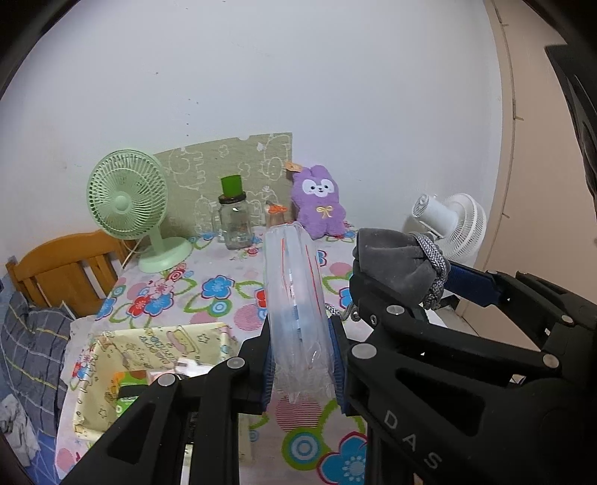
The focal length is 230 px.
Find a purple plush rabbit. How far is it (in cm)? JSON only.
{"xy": [322, 214], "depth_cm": 60.3}
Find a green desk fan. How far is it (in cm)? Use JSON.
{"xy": [127, 191], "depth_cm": 36.2}
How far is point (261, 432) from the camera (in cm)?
21.8
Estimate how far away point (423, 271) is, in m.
0.110
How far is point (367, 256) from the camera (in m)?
0.120
